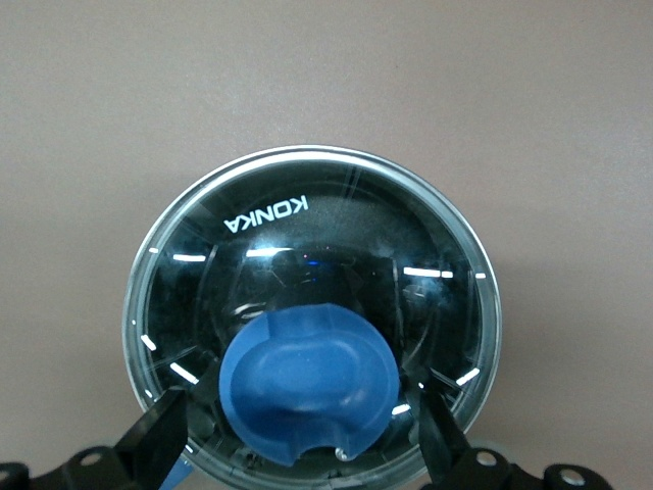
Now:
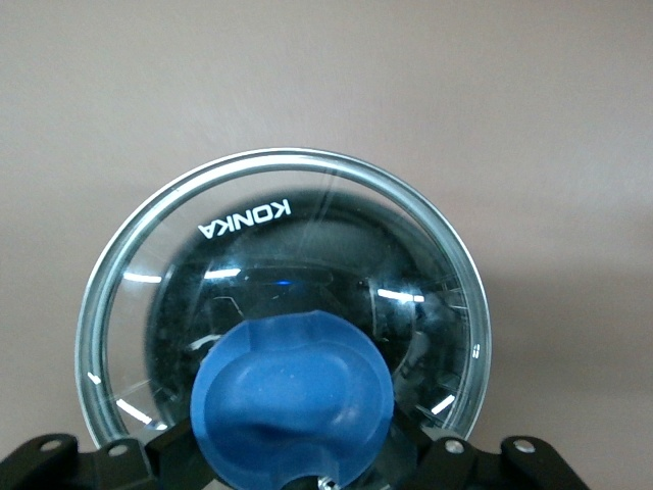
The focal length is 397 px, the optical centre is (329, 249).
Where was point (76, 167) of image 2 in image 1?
[63, 139]
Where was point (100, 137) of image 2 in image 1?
[89, 105]
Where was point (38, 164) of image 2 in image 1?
[23, 136]
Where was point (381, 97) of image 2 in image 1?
[396, 56]
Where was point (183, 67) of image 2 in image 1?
[177, 26]
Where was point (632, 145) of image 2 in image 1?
out of view
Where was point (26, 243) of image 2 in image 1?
[13, 222]
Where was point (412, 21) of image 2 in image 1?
out of view
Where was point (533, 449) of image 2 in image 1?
on the gripper
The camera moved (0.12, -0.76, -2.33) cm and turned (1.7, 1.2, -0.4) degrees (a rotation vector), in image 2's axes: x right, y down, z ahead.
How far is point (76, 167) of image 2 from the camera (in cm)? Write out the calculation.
In image 1: (63, 139)
Lens distortion: small
Without the rotation = (63, 139) rotated by (-1.7, -1.2, 0.4) degrees = (54, 148)
Shift in x = 54 - 76 = -22 px
Pixels from centre = 54 - 329 = -275 px
Depth = (focal length * move right - pixels from centre * move ahead) / shift = (397 * 0.12 - (-275) * (-2.33)) / (-22) = (47.64 - 640.75) / (-22) = -593.11 / (-22) = 27.0 cm
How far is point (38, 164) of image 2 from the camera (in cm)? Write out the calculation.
In image 1: (23, 136)
Lens distortion: small
Without the rotation = (23, 136) rotated by (-1.7, -1.2, 0.4) degrees = (13, 145)
Shift in x = 13 - 38 = -25 px
Pixels from centre = 13 - 329 = -316 px
Depth = (focal length * move right - pixels from centre * move ahead) / shift = (397 * 0.12 - (-316) * (-2.33)) / (-25) = (47.64 - 736.28) / (-25) = -688.64 / (-25) = 27.5 cm
